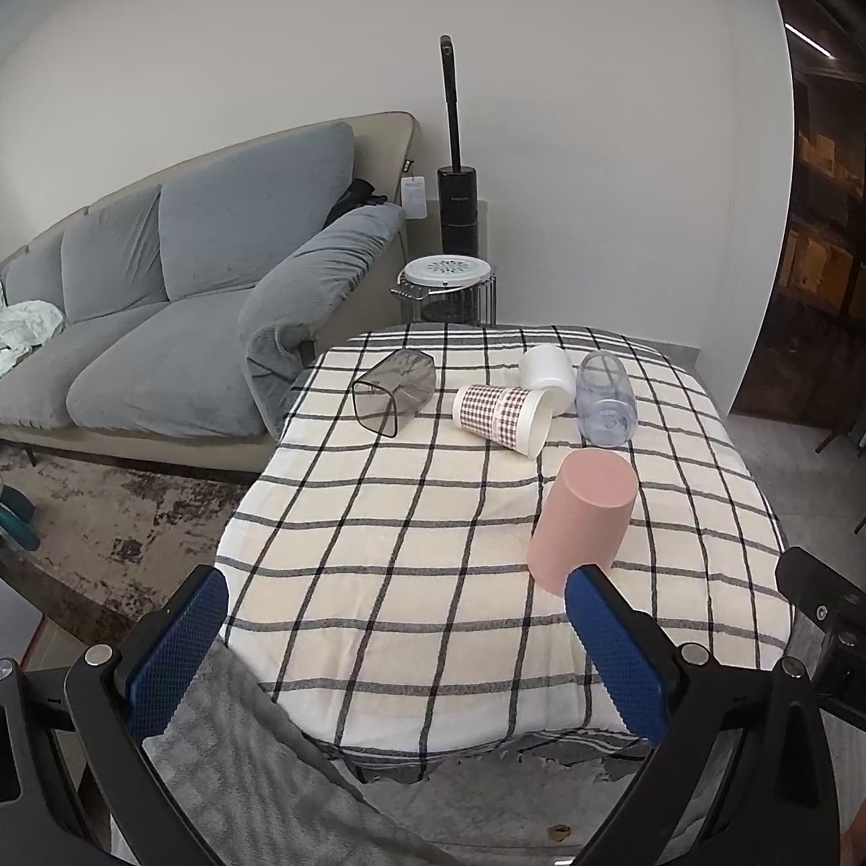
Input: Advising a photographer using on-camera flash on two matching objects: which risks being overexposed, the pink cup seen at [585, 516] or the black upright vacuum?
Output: the pink cup
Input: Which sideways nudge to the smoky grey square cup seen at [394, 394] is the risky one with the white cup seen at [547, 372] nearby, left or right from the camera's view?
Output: right
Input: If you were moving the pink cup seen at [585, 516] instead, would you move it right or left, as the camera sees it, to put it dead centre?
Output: left
